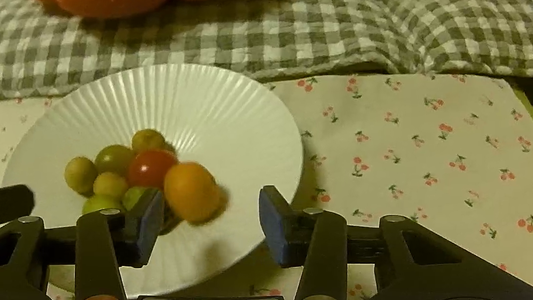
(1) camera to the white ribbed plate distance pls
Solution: 287mm
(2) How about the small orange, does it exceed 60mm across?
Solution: No
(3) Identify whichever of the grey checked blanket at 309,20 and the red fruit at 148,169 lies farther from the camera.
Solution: The grey checked blanket
